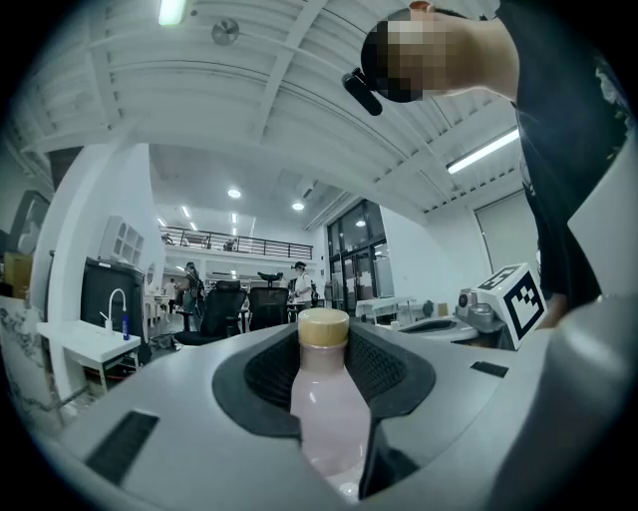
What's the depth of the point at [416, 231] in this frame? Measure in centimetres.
~350.5 cm.

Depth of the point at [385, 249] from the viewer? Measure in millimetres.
~4703 mm.

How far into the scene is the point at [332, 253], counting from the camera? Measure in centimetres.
~724.8 cm.

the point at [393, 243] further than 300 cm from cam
Yes.

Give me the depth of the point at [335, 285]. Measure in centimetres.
~664.0 cm.

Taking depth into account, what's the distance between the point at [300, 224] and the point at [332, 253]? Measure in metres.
~2.602 m.

